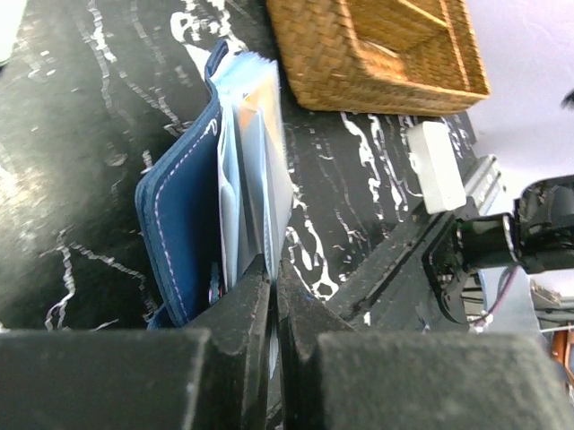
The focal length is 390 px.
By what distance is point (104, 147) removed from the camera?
18.6cm

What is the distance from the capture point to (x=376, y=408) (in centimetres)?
3.0

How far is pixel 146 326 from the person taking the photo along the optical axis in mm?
182

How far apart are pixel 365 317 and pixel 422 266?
125 millimetres

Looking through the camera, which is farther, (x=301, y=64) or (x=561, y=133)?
(x=561, y=133)

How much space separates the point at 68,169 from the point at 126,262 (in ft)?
0.162

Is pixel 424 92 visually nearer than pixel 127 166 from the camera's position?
No

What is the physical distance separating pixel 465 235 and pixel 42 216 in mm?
434

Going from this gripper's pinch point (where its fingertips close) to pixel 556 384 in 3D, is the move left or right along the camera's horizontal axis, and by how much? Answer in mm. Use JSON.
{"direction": "right", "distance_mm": 27}

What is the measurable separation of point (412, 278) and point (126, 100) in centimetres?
30.9

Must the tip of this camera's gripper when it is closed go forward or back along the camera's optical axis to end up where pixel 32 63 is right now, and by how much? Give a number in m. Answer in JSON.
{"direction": "forward", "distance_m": 0.020}

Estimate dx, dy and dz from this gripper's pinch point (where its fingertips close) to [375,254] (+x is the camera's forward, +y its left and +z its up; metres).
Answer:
(0.198, -0.084, -0.017)

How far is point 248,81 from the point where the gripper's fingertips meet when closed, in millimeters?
72

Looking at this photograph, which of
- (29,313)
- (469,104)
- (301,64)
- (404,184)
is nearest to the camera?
(29,313)

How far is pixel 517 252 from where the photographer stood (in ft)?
1.371

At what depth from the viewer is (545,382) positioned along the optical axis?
0.031m

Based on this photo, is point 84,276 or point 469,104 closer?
point 84,276

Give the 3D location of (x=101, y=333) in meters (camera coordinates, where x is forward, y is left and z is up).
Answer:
(0.034, 0.016, -0.010)

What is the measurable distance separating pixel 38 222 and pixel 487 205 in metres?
0.617

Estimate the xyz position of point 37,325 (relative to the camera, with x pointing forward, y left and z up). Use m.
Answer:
(0.150, 0.099, -0.044)

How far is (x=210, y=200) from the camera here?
0.391ft

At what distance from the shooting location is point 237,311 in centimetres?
8.9

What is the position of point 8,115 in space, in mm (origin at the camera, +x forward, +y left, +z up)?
(158, 116, 42)

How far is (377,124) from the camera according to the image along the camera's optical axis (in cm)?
40.2

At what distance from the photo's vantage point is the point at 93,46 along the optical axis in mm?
193

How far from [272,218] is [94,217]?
0.099 meters

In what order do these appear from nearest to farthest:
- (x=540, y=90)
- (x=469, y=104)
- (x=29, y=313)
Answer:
1. (x=29, y=313)
2. (x=469, y=104)
3. (x=540, y=90)
